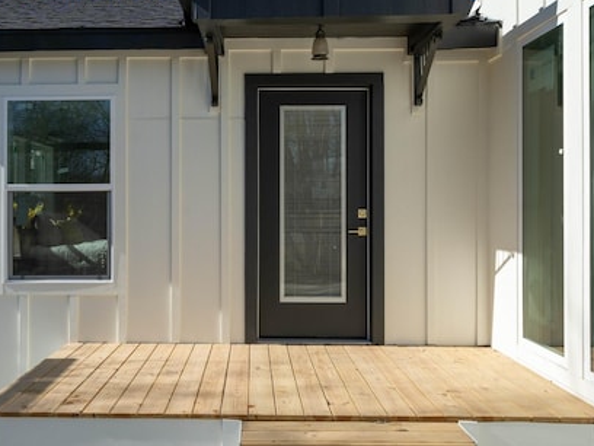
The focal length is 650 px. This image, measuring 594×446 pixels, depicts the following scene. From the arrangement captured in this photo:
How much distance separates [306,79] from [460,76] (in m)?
1.05

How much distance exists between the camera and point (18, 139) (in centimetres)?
439

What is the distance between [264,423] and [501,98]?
266cm

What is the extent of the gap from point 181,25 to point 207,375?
2233mm

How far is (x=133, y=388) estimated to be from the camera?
3.21 metres

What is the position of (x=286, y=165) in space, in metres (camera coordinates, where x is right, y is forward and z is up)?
(-0.08, 4.48, 0.39)

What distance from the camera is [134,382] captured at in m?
3.32

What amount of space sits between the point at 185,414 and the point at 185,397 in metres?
0.26

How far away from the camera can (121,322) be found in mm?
4366

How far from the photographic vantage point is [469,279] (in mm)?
4469

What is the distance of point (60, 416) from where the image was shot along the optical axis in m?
2.81

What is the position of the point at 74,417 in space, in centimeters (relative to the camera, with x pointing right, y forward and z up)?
(-99, 282, -87)

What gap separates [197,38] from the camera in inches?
168

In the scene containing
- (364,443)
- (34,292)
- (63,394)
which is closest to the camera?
(364,443)

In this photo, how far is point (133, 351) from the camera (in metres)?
4.10

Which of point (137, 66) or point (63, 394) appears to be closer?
point (63, 394)

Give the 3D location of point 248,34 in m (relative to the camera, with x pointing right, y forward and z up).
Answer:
(-0.33, 4.36, 1.25)

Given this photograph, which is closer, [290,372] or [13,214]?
[290,372]

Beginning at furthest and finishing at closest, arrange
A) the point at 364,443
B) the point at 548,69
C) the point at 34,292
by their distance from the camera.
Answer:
the point at 34,292 > the point at 548,69 > the point at 364,443

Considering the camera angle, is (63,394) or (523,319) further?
(523,319)

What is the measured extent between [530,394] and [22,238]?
3319mm

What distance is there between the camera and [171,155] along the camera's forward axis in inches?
173

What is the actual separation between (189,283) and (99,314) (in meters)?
0.65
